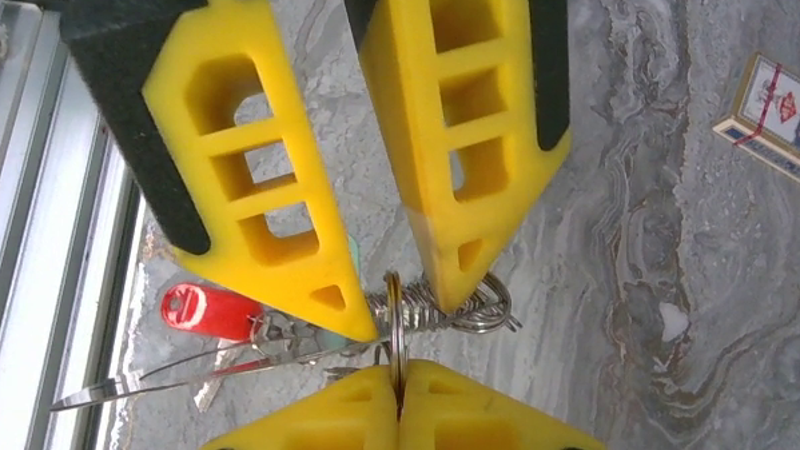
Operator: Please say whether the red tag at 202,310 lies to the right of the robot's hand.
Robot: no
Operator: How far forward along the gripper's pointing direction does the red tag at 202,310 sit relative to the gripper's fingertips? (in centimeters) Tell me briefly.
Robot: 12.3 cm from the fingertips.
